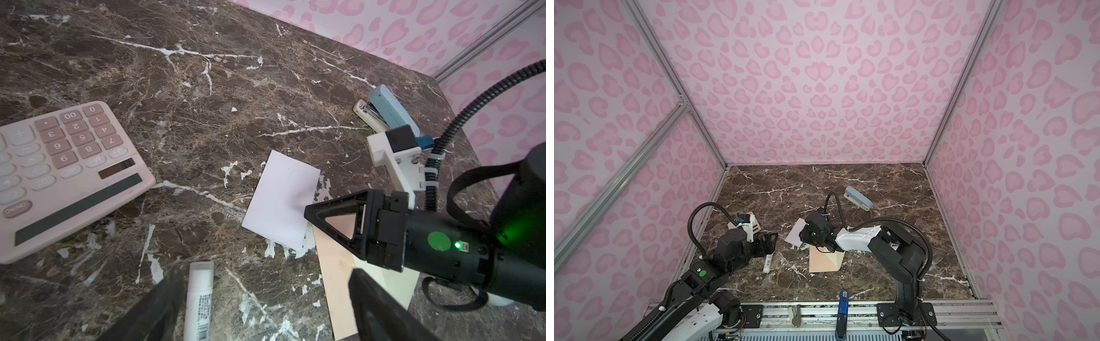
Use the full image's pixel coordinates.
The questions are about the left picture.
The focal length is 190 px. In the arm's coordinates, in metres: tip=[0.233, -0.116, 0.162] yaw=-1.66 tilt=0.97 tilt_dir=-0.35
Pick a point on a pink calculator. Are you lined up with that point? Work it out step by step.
Pink calculator: at (68, 176)
Going straight down, the gripper lands at: (216, 276)
Offset right in the image ≈ -0.157 m
Offset up in the image ≈ 0.084 m
Image right, in the arm's axes = (cos(yaw), sin(yaw)) = (cos(-1.66), sin(-1.66)) = (-0.089, -0.996)
Image up, in the arm's axes = (-sin(yaw), cos(yaw)) = (0.996, -0.089)
Move = offset right · image right + offset up · image up = -0.157 · (-0.089, -0.996) + 0.084 · (0.996, -0.089) = (0.098, 0.149) m
Target = tip + move = (0.233, -0.116) + (0.098, 0.149) = (0.331, 0.033) m
Length of the move = √(0.098² + 0.149²) = 0.178 m
Lined up (within 0.02 m)? 0.178 ≥ 0.02, so no
